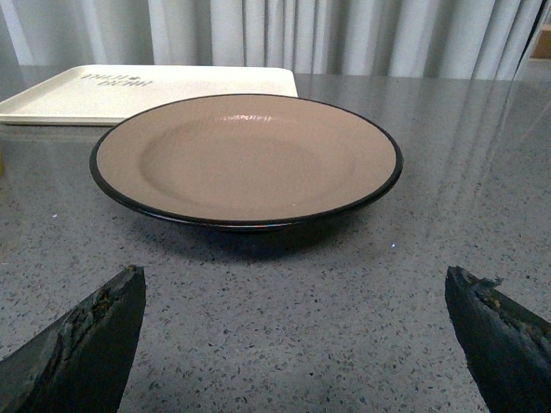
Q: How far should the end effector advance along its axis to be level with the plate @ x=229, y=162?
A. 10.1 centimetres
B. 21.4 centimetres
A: B
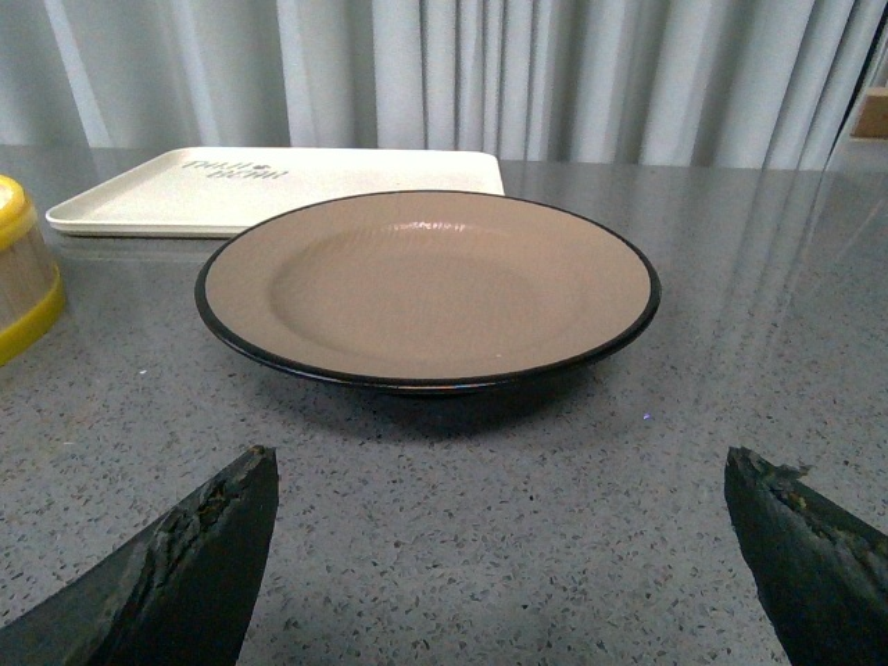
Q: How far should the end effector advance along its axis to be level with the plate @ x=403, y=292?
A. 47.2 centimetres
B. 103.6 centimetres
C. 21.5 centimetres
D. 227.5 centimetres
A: C
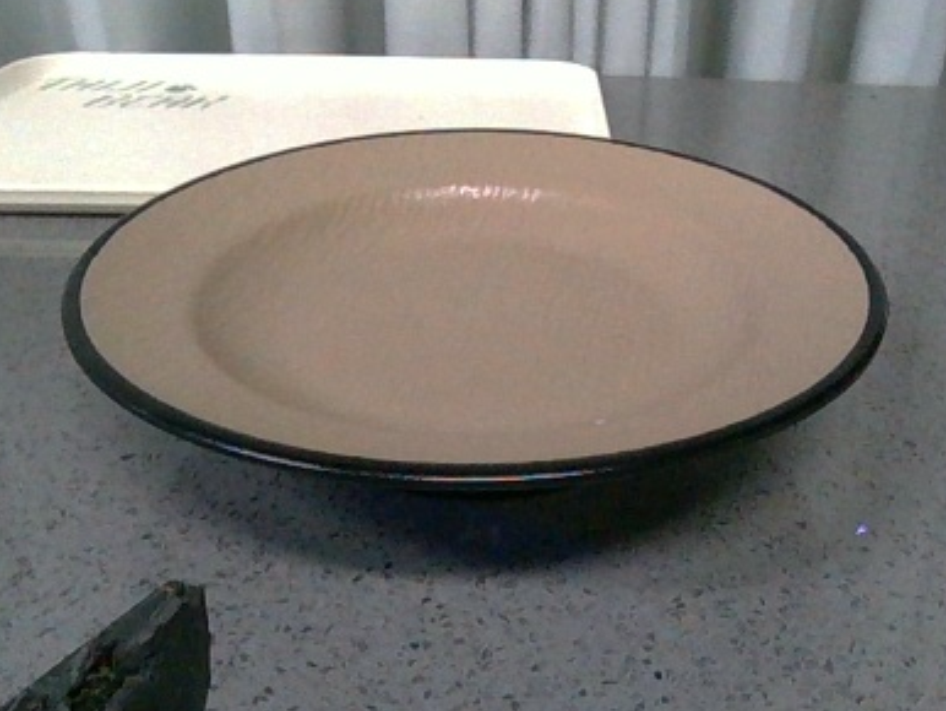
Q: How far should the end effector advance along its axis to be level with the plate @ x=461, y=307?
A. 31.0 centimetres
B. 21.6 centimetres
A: B
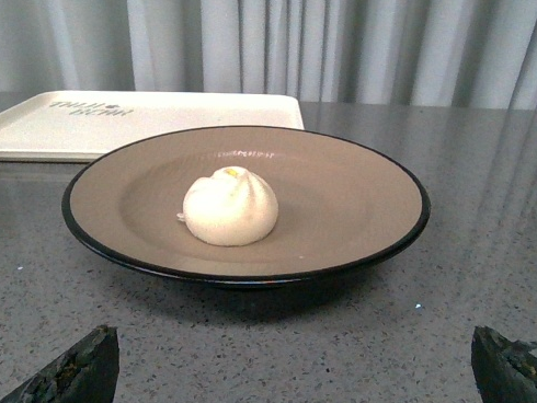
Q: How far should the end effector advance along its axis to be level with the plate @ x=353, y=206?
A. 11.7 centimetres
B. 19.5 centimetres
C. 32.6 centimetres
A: B
